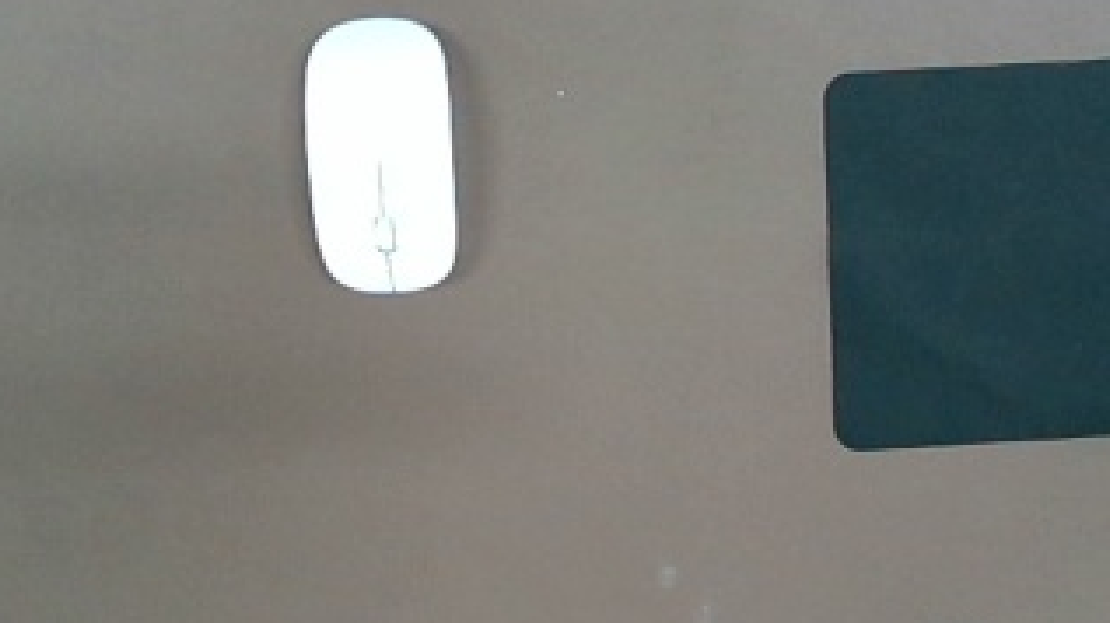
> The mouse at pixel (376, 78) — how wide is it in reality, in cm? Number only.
5.9
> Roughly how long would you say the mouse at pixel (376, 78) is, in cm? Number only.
11.3
